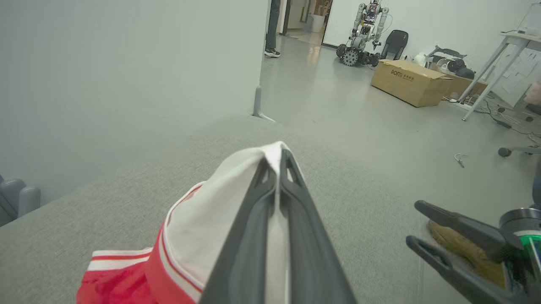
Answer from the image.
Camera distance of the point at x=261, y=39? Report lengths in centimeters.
Estimated at 95.6 centimeters.
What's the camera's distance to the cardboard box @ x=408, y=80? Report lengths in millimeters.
Estimated at 2001 millimeters.
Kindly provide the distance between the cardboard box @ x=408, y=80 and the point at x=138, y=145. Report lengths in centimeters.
Roughly 232.2 centimeters.
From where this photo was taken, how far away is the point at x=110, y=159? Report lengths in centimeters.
It's roughly 62.0 centimeters from the lens.
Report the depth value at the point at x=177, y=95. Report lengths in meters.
Estimated at 0.725 meters.
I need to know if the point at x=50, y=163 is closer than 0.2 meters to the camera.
No.
